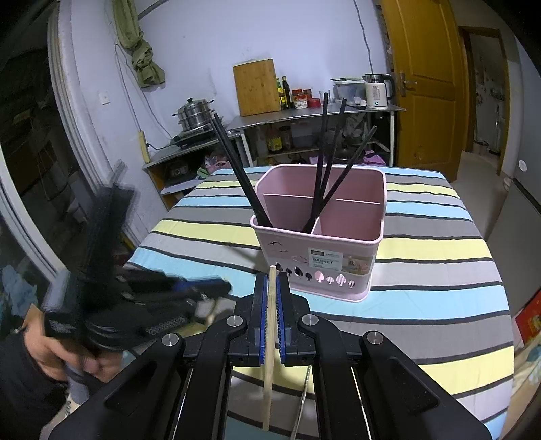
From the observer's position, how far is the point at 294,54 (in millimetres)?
1160

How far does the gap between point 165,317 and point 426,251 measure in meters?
0.347

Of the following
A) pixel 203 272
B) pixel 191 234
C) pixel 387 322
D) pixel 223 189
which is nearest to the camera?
pixel 387 322

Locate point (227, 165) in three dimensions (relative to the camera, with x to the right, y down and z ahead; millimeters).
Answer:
(-271, -401, 1284)

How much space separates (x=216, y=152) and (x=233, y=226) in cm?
105.4

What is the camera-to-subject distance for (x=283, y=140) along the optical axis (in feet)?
4.961

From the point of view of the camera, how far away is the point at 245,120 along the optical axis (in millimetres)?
1298

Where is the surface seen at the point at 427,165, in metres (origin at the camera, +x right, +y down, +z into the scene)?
(1.352, -0.532, 1.340)

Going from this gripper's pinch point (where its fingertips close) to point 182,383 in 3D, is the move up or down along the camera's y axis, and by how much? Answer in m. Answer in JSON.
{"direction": "down", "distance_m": 0.020}

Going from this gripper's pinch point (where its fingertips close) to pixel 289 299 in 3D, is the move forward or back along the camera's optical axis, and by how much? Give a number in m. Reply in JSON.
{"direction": "back", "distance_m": 0.035}

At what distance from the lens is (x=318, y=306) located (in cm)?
25.0

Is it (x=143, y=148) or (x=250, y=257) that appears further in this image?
(x=143, y=148)

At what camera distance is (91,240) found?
86 mm

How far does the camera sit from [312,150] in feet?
4.900

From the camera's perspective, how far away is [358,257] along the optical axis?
0.195 m

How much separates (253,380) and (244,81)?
5.556 ft

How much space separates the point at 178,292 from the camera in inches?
6.17

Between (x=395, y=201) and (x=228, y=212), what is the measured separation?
14.15 inches

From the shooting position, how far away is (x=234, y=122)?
4.384 ft

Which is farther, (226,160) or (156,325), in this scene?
(226,160)

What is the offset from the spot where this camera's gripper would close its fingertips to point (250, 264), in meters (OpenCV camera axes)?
(-0.031, 0.024, 0.201)

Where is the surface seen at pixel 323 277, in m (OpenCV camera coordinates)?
(0.067, 0.061, 0.244)

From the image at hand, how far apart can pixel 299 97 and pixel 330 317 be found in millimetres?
1539

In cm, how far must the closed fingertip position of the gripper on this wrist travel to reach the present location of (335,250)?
9.9

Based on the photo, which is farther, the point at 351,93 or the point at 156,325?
the point at 351,93

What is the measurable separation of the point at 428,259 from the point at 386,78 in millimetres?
1270

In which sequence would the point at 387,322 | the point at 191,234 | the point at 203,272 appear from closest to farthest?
the point at 387,322 < the point at 203,272 < the point at 191,234
